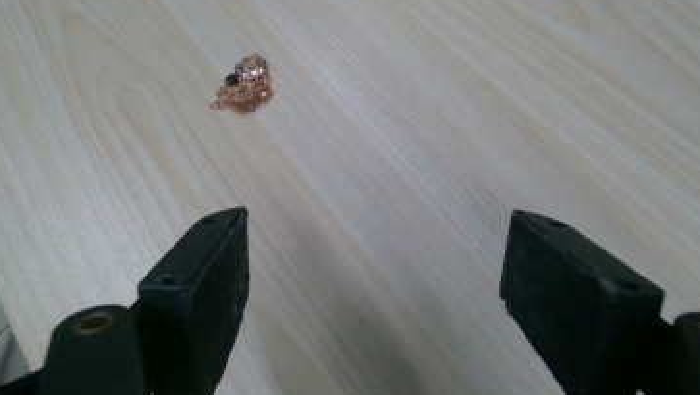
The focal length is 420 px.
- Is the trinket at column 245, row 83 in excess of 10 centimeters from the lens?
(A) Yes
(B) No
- (A)
